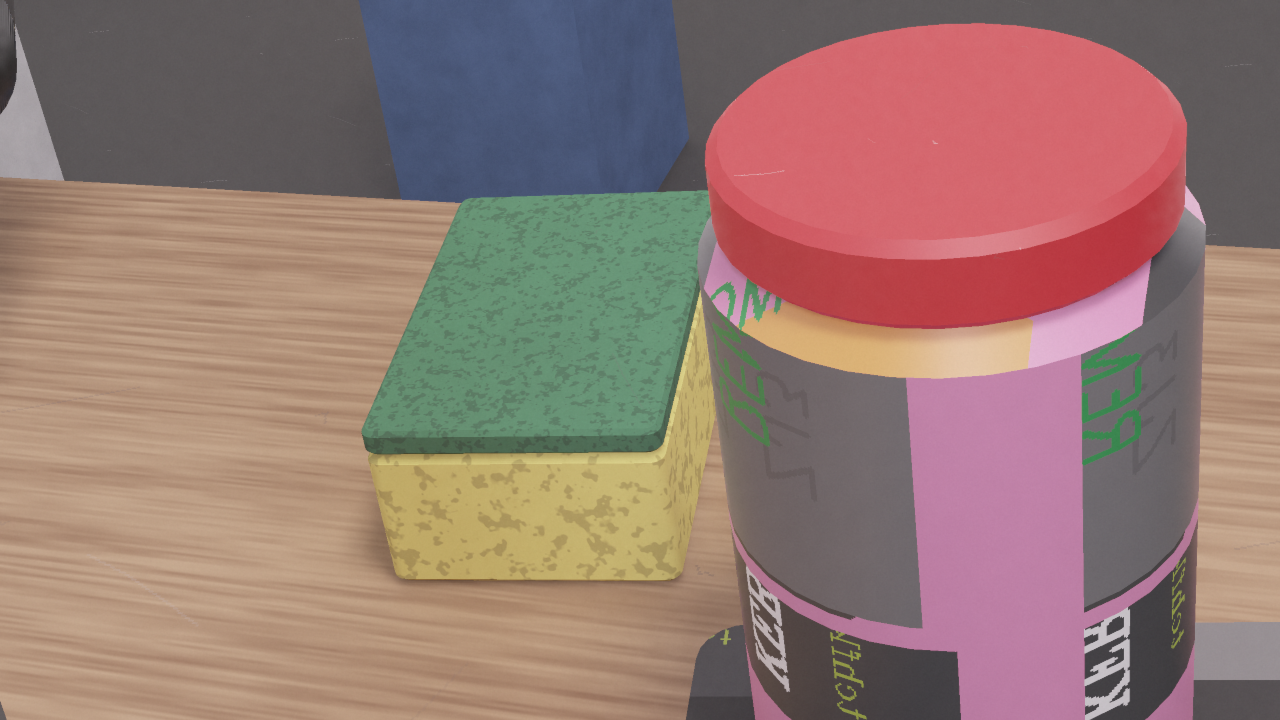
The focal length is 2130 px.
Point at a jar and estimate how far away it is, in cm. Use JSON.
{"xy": [959, 379], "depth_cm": 30.4}
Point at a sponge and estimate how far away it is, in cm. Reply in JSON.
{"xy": [550, 394], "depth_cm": 44.2}
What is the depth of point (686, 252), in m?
0.482
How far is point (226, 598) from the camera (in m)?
0.465
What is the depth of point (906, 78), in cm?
33.9
